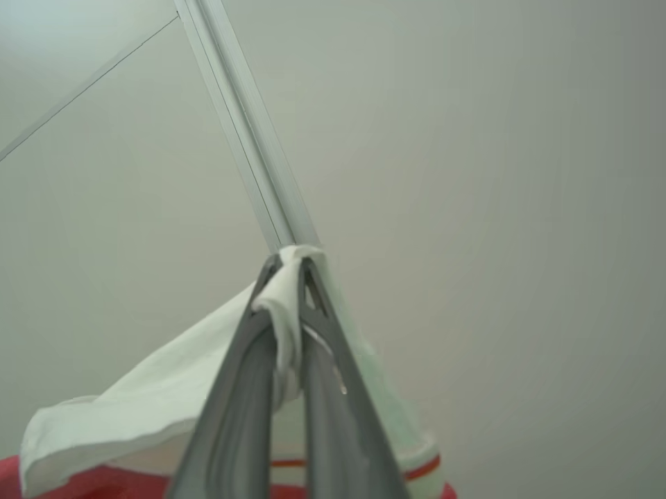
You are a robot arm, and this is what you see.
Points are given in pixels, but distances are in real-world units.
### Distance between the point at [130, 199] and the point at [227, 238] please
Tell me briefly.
~8.3 inches

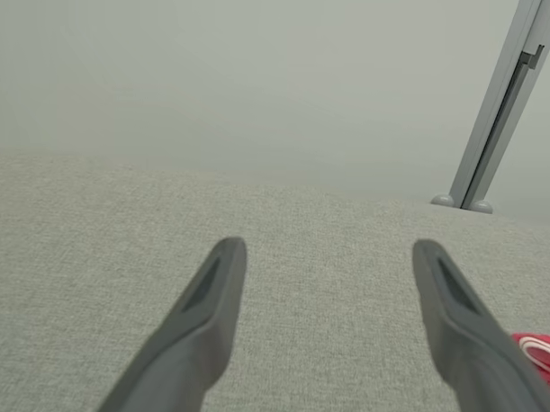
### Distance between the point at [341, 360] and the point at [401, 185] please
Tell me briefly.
~21.0 inches

